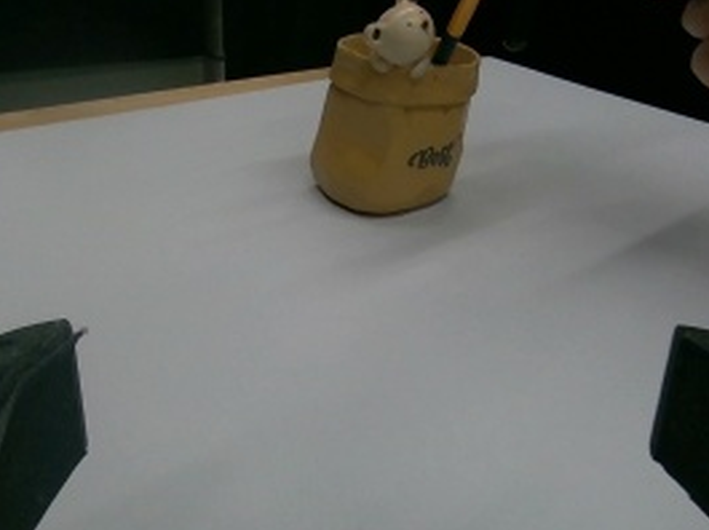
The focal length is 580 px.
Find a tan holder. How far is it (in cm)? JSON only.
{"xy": [391, 121], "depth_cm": 28.4}
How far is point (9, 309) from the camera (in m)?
0.230
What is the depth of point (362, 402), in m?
0.203
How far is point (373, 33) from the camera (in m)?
0.257
